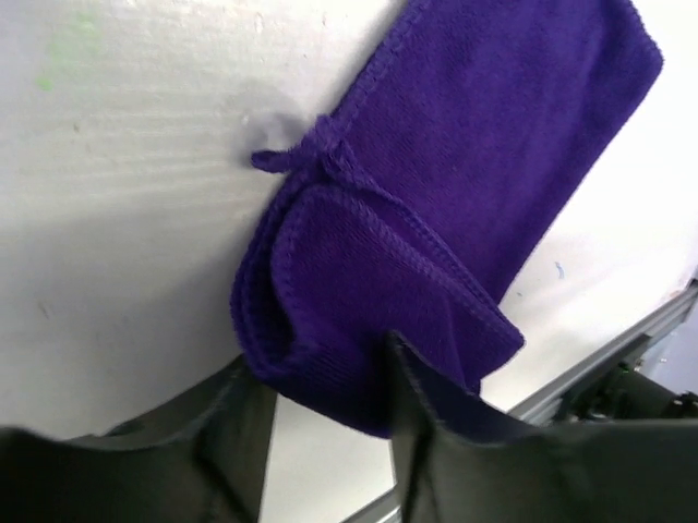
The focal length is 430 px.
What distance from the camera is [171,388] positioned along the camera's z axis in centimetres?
13.2

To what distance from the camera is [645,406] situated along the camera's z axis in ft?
1.444

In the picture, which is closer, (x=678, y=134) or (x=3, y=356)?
(x=3, y=356)

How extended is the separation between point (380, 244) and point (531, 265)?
0.148 meters

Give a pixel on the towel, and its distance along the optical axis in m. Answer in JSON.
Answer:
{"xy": [469, 143], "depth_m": 0.160}

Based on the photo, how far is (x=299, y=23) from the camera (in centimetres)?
10.7

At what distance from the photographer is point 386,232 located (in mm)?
141

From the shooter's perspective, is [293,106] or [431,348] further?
[431,348]

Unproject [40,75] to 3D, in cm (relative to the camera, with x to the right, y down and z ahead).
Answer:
(-6.1, -3.7, 8.2)

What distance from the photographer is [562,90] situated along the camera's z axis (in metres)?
0.180

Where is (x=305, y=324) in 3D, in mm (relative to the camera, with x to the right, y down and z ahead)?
(-14, 17, 123)

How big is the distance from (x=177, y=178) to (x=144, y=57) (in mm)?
28

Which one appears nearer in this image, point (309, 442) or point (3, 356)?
point (3, 356)

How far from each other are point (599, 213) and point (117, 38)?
288 mm

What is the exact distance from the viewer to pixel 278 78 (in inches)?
4.35

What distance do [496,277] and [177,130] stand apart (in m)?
0.161

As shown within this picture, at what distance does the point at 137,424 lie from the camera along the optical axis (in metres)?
0.074

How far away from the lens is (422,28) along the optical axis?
0.127 metres
